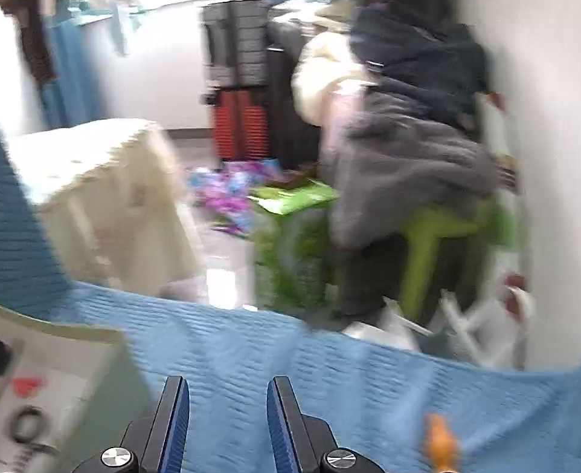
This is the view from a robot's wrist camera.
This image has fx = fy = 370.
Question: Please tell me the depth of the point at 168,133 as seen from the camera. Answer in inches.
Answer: 90.2 in

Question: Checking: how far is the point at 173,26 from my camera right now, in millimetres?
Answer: 1878 mm

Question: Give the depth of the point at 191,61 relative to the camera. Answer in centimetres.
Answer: 200.8 cm

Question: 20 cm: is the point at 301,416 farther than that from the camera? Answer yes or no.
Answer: no

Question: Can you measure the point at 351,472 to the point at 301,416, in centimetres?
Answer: 2.8 cm

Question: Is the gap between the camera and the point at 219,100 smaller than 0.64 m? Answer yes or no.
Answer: no

